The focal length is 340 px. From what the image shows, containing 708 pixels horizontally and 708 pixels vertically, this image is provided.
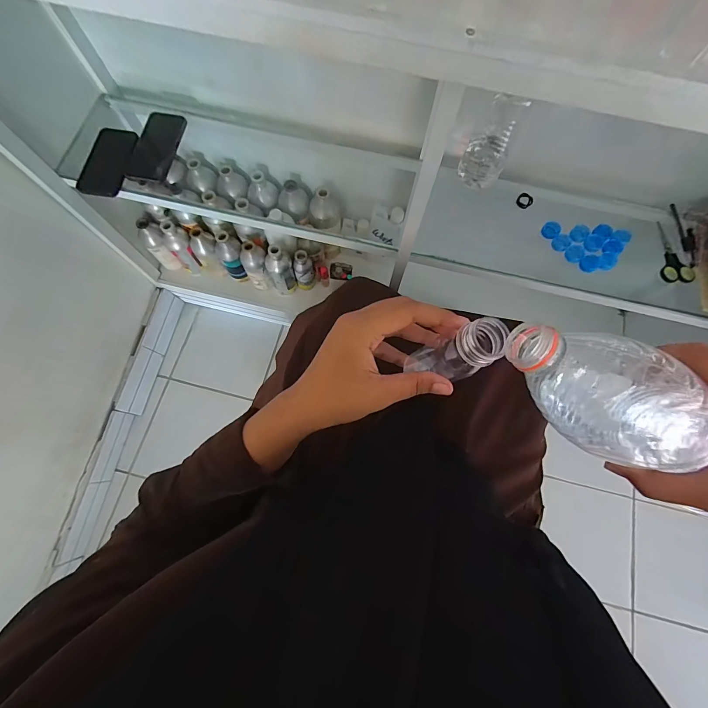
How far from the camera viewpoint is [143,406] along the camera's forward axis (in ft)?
3.360

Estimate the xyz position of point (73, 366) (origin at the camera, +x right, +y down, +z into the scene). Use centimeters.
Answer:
(-52.3, 2.2, 62.9)

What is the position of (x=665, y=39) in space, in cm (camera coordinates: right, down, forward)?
(33.7, -34.0, 36.5)

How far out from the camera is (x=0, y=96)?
1.887ft

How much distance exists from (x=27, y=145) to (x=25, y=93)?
0.278 feet

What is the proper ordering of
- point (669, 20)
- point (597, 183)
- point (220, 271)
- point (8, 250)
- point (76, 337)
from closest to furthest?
point (669, 20) → point (76, 337) → point (8, 250) → point (597, 183) → point (220, 271)

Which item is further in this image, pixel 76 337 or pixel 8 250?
pixel 8 250

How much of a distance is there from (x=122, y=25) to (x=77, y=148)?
26.9 cm

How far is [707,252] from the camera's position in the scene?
0.626 m

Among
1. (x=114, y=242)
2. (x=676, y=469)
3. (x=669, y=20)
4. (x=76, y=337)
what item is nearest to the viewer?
(x=676, y=469)

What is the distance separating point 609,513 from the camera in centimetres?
57.5

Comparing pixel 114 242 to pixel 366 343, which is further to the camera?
pixel 114 242

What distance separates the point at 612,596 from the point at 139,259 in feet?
4.234

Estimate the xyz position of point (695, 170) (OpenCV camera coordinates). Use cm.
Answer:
(67.4, -36.2, 66.5)

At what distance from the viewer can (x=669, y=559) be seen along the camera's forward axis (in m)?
0.466

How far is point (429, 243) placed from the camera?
83.7 centimetres

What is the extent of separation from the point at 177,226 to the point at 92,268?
0.234 meters

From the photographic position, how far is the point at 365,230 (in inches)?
38.17

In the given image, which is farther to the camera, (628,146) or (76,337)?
(628,146)

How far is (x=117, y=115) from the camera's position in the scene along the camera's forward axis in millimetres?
769

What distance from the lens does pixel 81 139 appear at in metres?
0.718

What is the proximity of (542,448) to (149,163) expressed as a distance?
3.065 feet

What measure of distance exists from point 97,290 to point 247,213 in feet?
1.493
